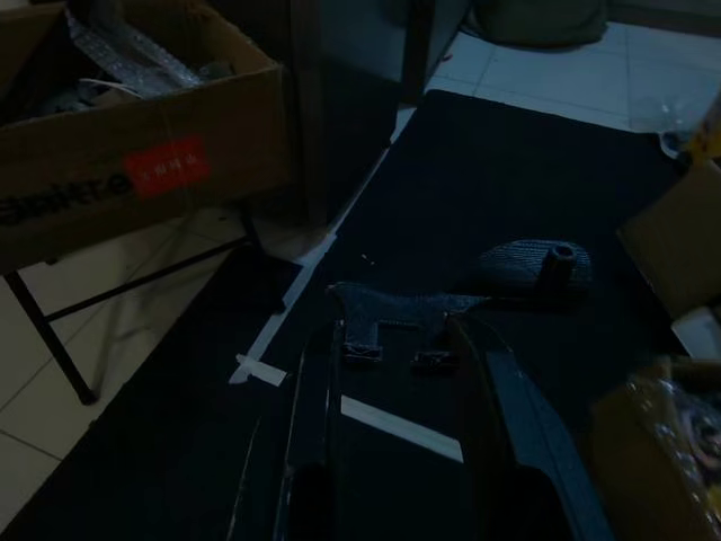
Q1. Can you measure the spot at <124, 399> to the spot at <100, 19>?
[A] 7.3 cm
[B] 30.6 cm
[C] 62.6 cm
[D] 15.0 cm
A1. C

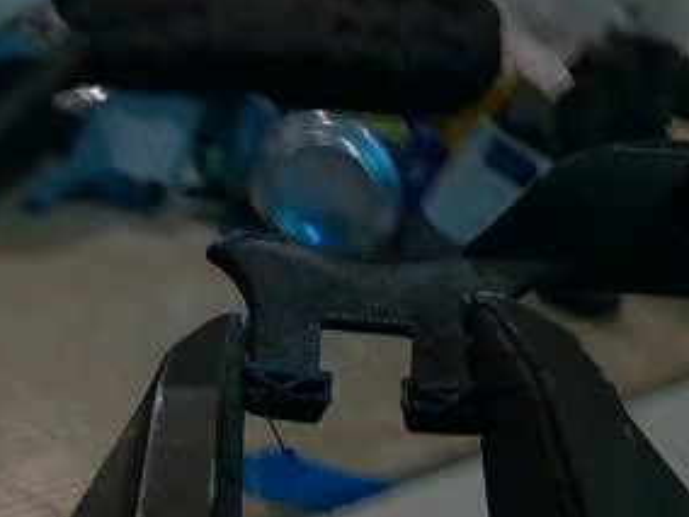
Q2. Can you measure the shiny round can at pixel <328, 175> to the spot at <532, 459>?
[A] 16.5 cm
[B] 63.2 cm
[C] 32.3 cm
A2. C

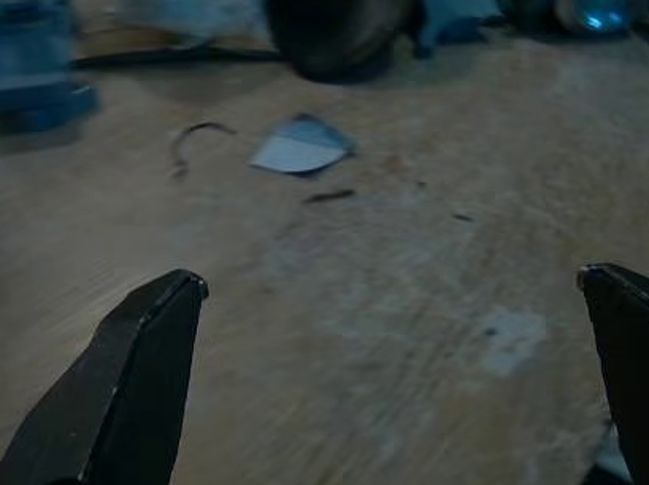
Q3. Can you measure the spot at <208, 168> to the small pale paper scrap at pixel <300, 146>?
[A] 4.9 cm
[B] 2.3 cm
[C] 10.4 cm
A3. A

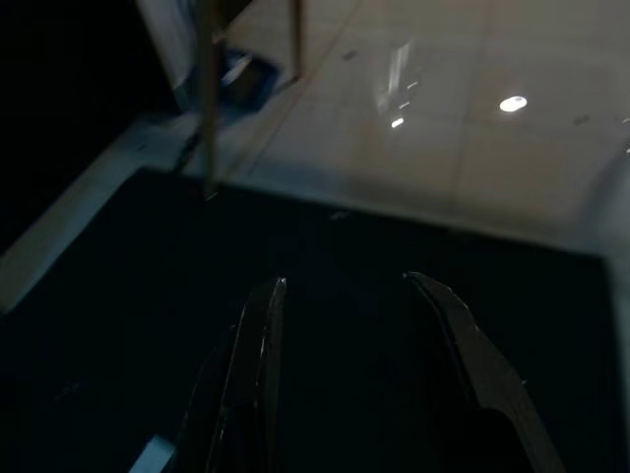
Q4. Can you measure the spot at <601, 315> to the scrap at pixel <157, 454>?
[A] 193.9 cm
[B] 417.4 cm
[C] 90.0 cm
A4. C

